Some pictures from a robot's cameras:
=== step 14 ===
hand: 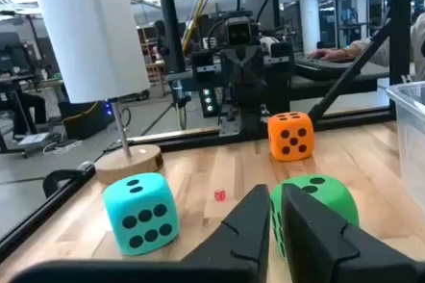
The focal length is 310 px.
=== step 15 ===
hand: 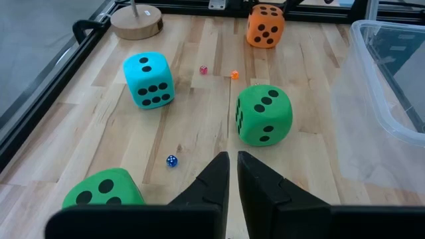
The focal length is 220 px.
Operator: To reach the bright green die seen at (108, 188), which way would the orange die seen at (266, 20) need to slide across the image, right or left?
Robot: Left.
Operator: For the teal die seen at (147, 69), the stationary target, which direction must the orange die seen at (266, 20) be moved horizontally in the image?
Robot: Left.
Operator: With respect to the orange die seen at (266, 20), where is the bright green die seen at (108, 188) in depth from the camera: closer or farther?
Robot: Closer.
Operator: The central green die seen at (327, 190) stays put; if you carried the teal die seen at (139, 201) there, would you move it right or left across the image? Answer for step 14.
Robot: Right.
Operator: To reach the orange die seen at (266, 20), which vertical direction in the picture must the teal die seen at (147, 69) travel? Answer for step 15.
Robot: Up.
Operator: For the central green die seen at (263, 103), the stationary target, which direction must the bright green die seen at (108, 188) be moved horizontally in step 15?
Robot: Right.
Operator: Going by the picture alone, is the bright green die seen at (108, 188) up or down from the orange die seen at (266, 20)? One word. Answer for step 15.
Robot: Down.
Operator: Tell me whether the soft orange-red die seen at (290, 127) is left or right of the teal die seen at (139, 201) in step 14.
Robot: Right.
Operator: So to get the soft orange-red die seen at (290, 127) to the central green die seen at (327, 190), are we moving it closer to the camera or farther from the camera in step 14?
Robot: Closer.
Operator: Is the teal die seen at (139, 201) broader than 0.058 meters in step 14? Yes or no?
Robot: Yes.
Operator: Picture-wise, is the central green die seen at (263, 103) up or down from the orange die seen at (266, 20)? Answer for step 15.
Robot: Down.
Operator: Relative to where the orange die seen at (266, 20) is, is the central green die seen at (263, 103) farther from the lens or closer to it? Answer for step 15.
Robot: Closer.
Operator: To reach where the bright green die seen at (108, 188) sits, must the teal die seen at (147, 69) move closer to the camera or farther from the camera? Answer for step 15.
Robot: Closer.
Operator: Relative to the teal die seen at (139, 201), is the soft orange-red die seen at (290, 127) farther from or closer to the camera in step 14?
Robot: Farther.
